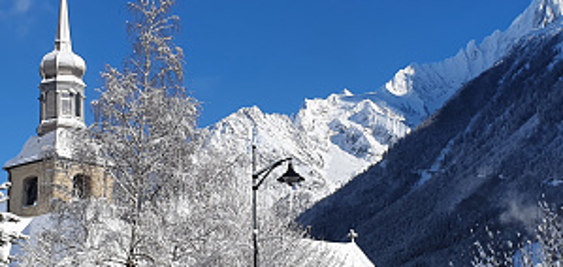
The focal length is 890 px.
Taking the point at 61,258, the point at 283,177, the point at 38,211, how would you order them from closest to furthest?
the point at 283,177 < the point at 61,258 < the point at 38,211

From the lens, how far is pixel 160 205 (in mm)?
23575

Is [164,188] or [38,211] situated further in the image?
[38,211]

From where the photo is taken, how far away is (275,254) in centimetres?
2500

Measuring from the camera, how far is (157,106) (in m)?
23.9

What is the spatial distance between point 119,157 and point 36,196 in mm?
24413

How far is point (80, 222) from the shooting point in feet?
76.0

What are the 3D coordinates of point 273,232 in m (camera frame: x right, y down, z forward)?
(-0.22, 2.82, 25.52)

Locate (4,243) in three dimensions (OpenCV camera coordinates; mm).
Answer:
(-6662, 2647, 21518)

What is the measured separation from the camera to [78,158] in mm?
24734

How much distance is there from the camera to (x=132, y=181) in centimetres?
2353

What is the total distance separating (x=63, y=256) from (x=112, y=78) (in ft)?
16.2

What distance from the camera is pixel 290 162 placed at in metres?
17.2

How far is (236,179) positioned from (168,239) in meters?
3.17

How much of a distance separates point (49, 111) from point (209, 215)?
2266 cm

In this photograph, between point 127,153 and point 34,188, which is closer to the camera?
point 127,153

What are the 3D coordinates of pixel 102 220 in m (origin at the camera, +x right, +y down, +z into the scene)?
(-4.64, 2.27, 23.19)

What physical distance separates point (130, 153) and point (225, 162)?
2.64 m

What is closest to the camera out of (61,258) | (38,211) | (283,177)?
(283,177)

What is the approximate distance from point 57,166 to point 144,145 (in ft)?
59.1

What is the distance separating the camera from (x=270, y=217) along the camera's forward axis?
26369 millimetres

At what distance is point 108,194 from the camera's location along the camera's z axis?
26.2 m

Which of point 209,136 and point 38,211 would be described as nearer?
point 209,136
